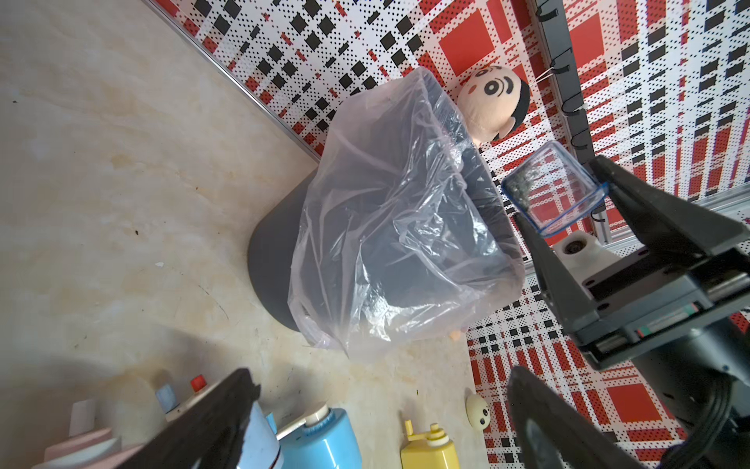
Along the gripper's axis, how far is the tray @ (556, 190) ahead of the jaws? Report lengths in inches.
4.9 inches.
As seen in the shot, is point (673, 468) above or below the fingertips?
Below.
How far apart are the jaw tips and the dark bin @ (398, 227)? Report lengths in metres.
0.106 metres.
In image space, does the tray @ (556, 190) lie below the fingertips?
No.
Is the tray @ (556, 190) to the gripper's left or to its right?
Right.
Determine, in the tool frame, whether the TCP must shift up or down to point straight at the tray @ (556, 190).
Up.
